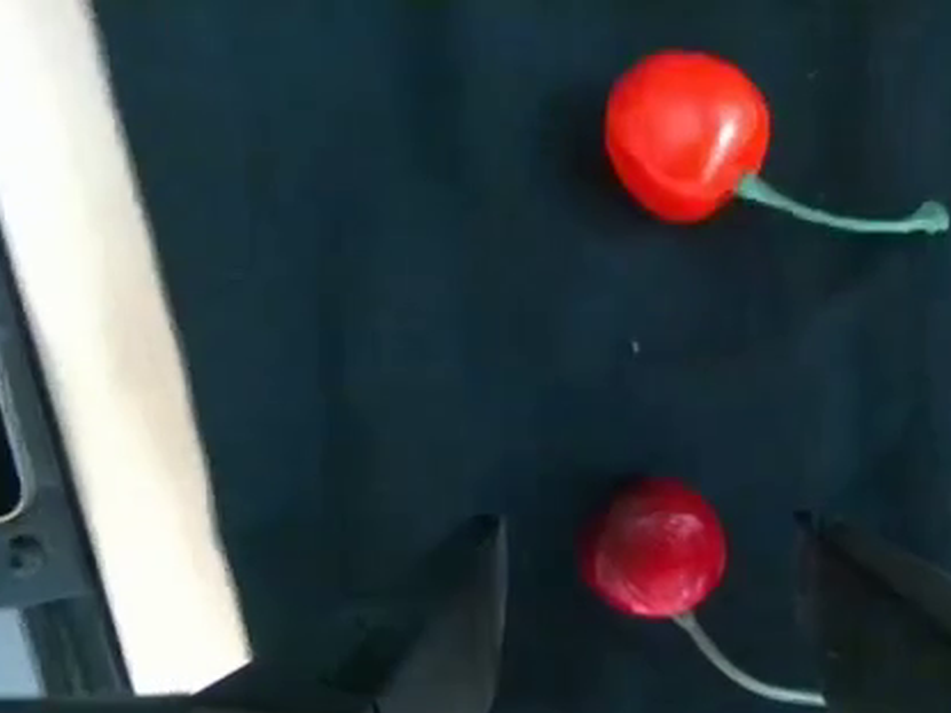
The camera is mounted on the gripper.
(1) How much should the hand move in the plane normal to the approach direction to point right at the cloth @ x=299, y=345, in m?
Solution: The gripper should go 0.063 m to the left and 0.021 m up.
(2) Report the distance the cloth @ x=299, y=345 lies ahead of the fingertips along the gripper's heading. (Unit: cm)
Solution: Around 3.3 cm forward.
